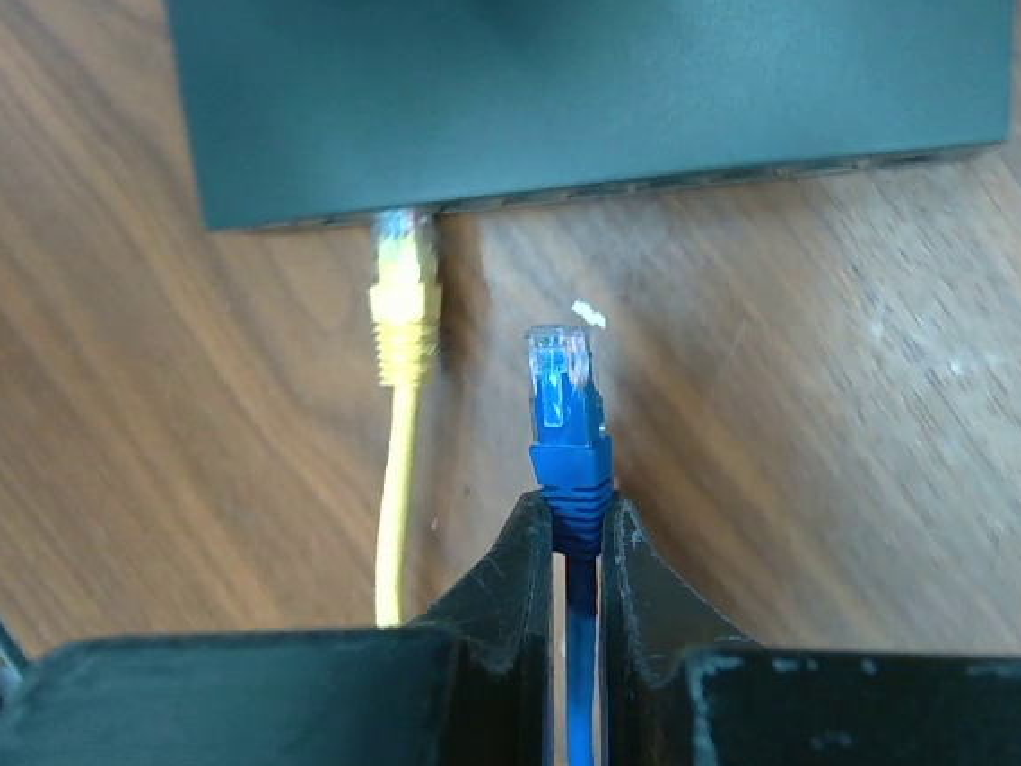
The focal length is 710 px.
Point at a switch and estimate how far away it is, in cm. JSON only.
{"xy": [587, 90], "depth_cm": 12.6}
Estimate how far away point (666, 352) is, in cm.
15.8
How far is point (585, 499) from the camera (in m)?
0.13
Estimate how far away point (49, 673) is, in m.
0.03
